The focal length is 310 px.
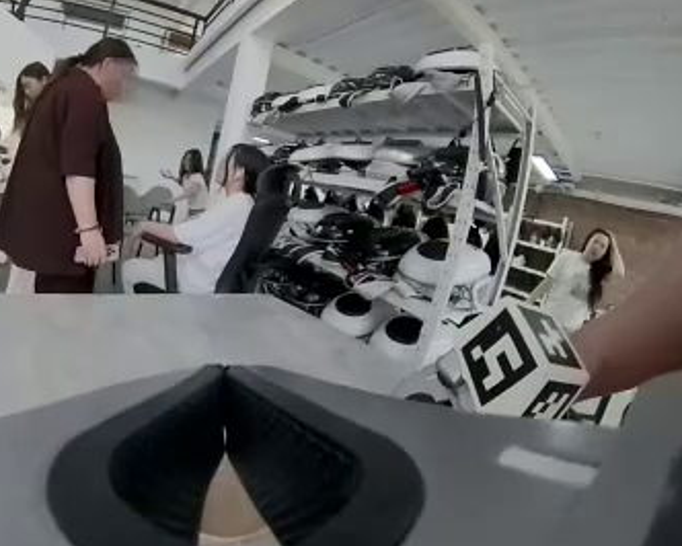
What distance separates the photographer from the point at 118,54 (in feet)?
2.560

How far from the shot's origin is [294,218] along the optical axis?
2.084 m

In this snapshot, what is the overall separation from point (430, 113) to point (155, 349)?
1.637 metres

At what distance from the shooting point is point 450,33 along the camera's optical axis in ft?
7.796

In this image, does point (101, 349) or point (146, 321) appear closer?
point (101, 349)

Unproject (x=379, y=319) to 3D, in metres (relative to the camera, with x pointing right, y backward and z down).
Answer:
(0.195, -1.672, 0.234)

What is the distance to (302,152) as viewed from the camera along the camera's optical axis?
6.449 ft

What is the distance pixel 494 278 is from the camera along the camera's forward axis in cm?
167.8

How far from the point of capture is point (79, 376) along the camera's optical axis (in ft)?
1.024

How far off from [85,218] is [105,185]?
0.170 meters

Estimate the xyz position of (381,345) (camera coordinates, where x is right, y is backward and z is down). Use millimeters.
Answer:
(184, -1471, 325)

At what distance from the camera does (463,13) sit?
1.821 meters

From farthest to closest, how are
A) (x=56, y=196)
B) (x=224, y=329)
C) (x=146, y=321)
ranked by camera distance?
(x=56, y=196) → (x=224, y=329) → (x=146, y=321)

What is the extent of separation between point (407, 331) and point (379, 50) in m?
2.897

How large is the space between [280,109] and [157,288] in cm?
149.9

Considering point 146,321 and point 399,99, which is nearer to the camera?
point 146,321

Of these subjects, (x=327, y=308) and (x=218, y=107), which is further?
(x=218, y=107)

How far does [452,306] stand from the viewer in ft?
4.498

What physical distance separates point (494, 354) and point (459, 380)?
0.142 ft

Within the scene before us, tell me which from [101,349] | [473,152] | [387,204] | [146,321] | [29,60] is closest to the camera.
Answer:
[101,349]

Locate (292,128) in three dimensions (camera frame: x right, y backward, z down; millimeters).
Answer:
(-356, -2459, -1225)

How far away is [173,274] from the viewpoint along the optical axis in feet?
4.227

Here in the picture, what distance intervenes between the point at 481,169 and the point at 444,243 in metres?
0.427
